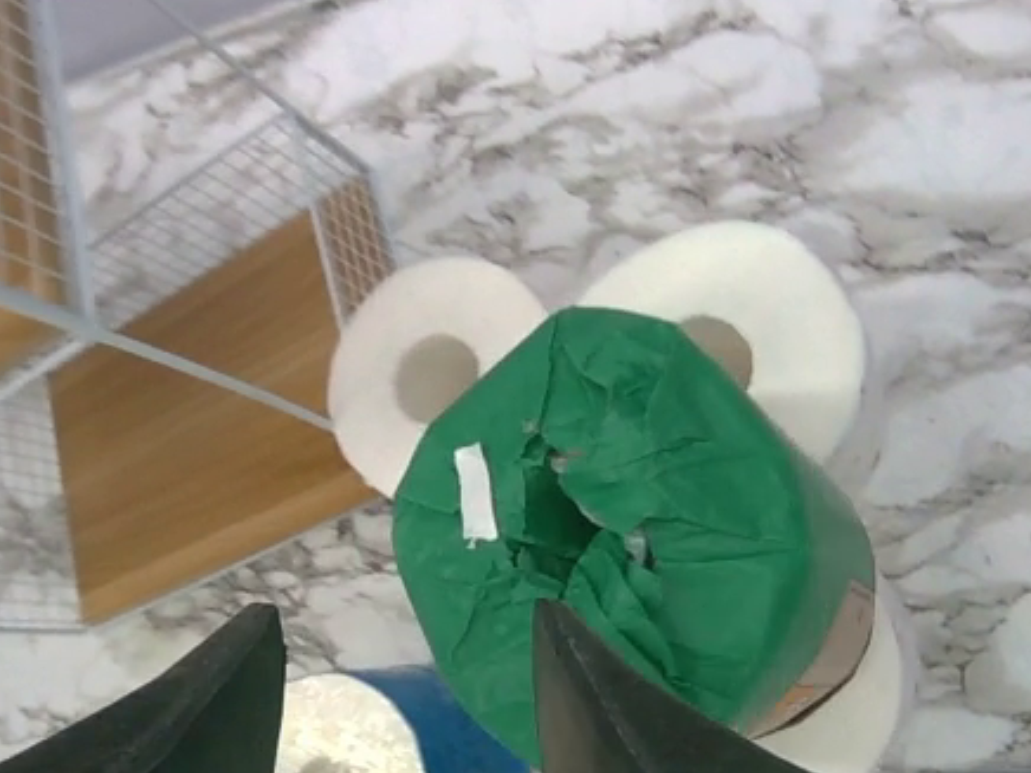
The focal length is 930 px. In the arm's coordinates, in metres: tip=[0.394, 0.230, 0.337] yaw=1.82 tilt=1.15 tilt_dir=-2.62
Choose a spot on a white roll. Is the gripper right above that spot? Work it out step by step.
White roll: pixel (748, 291)
Going straight down, the gripper lands at: (786, 664)
Offset right in the picture ≈ 0.021 m, after correcting for the viewing angle (in raw pixels, the point is left of the landing spot)
Offset up in the picture ≈ 0.126 m
Picture right, in the arm's axes = (cos(yaw), sin(yaw)) = (cos(1.82), sin(1.82)) = (-0.247, 0.969)
Picture up, in the arm's axes = (-sin(yaw), cos(yaw)) = (-0.969, -0.247)
Move = offset right * picture right + offset up * picture up = 0.021 * (-0.247, 0.969) + 0.126 * (-0.969, -0.247) = (-0.127, -0.011) m
New position = tip + move = (0.394, 0.230) + (-0.127, -0.011) = (0.267, 0.219) m
Length of the move = sqrt((-0.127)^2 + (-0.011)^2) = 0.127 m
Lined up (within 0.02 m)? 0.127 >= 0.02, so no
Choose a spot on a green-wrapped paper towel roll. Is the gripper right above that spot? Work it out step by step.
Green-wrapped paper towel roll: pixel (606, 476)
Going straight down, the gripper lands at: (786, 664)
Offset right in the picture ≈ 0.008 m, after correcting for the viewing angle (in raw pixels, the point is left of the landing spot)
Offset up in the picture ≈ 0.037 m
Picture right, in the arm's axes = (cos(yaw), sin(yaw)) = (cos(1.82), sin(1.82)) = (-0.247, 0.969)
Picture up, in the arm's axes = (-sin(yaw), cos(yaw)) = (-0.969, -0.247)
Move = offset right * picture right + offset up * picture up = 0.008 * (-0.247, 0.969) + 0.037 * (-0.969, -0.247) = (-0.038, -0.001) m
New position = tip + move = (0.394, 0.230) + (-0.038, -0.001) = (0.356, 0.229) m
Length of the move = sqrt((-0.038)^2 + (-0.001)^2) = 0.038 m
Lined up (within 0.02 m)? 0.038 >= 0.02, so no
